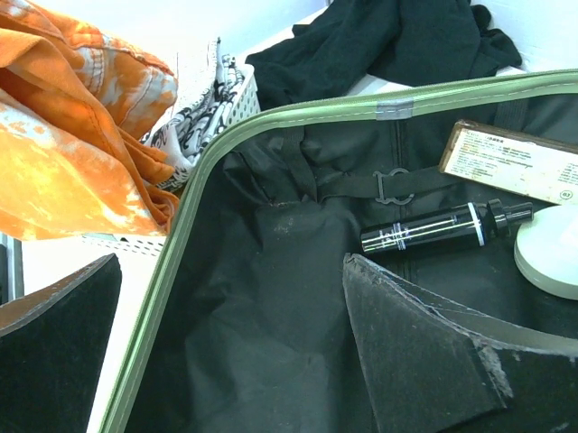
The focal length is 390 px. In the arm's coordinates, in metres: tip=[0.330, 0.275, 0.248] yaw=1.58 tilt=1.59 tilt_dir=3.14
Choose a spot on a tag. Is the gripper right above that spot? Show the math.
Tag: pixel (559, 173)
Going straight down, the gripper lands at: (309, 407)
Gap right in the image: about 0.238 m
Gap up in the image: about 0.158 m
Image right, in the arm's axes = (cos(yaw), sin(yaw)) = (cos(1.58), sin(1.58)) = (-0.009, 1.000)
Image up, in the arm's axes = (-sin(yaw), cos(yaw)) = (-1.000, -0.009)
Move = gap right * image right + gap up * image up = 0.238 * (-0.009, 1.000) + 0.158 * (-1.000, -0.009) = (-0.160, 0.237) m
Goal = tip + move = (0.330, 0.275) + (-0.160, 0.237) = (0.170, 0.512) m
Length of the move = sqrt((-0.160)^2 + 0.237^2) = 0.286 m
Lined up (within 0.02 m)? 0.286 >= 0.02, so no
